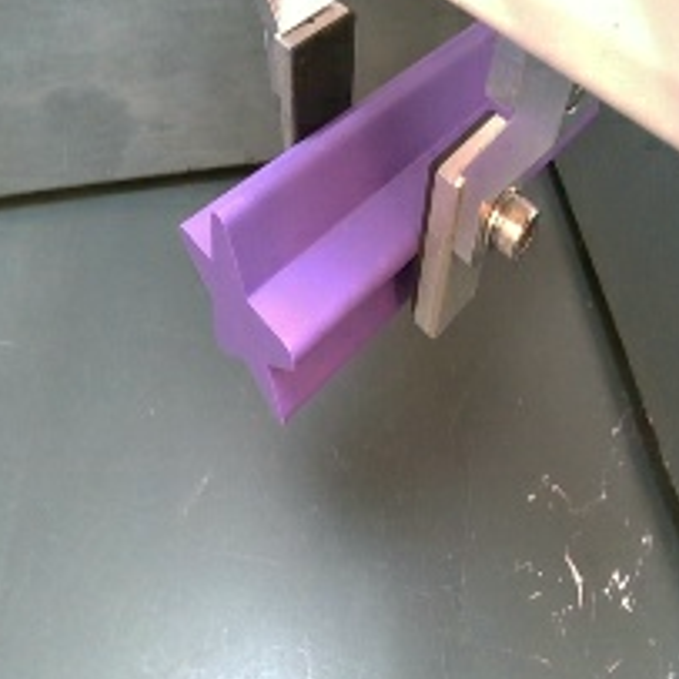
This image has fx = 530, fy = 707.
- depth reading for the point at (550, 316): 23.3 centimeters
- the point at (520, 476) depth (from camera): 20.0 centimeters
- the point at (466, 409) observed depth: 21.4 centimeters
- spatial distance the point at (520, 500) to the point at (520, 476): 0.7 centimeters
